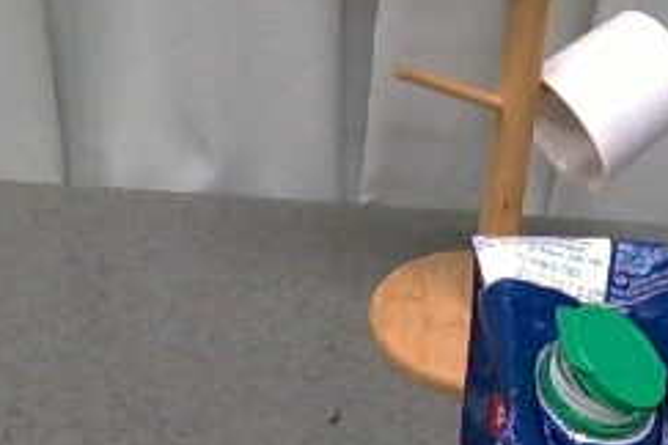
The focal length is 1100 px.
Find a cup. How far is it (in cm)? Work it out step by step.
Pixel: (622, 83)
Opposite edges: (568, 47), (649, 144)
Apparent size = sqrt((649 - 568)^2 + (144 - 47)^2) = 126 px
Physical size: about 6.2 cm
Distance = focal length * physical size / apparent size = 1100 * 6.2 / 126 = 54.1 cm
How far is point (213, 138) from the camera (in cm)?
71.1
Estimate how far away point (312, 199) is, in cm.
73.1
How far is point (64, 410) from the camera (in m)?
0.538
